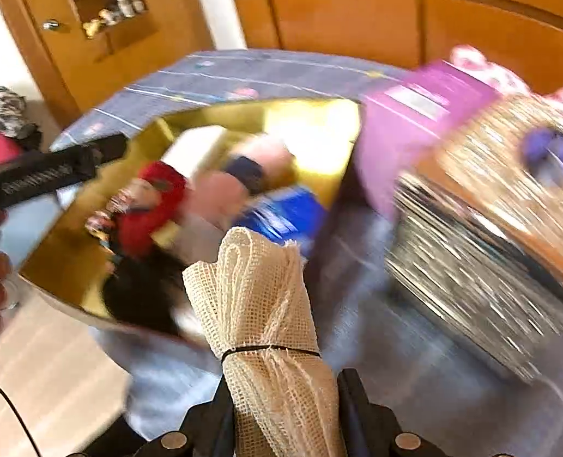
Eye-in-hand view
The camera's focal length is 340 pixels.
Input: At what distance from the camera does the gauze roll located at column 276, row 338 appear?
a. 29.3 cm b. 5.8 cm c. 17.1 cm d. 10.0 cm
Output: d. 10.0 cm
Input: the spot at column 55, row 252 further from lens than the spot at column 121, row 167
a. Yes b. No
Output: b. No
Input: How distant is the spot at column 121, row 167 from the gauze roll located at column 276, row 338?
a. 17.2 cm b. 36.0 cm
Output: b. 36.0 cm
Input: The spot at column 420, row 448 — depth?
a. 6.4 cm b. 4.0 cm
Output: a. 6.4 cm
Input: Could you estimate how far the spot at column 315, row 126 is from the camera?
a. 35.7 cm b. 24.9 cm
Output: a. 35.7 cm
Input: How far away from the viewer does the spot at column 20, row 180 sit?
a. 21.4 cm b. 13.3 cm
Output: b. 13.3 cm
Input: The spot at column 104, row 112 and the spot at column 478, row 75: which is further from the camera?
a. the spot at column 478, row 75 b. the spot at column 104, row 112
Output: b. the spot at column 104, row 112
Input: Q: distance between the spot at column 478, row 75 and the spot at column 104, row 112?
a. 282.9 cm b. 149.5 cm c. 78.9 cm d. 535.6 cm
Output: c. 78.9 cm
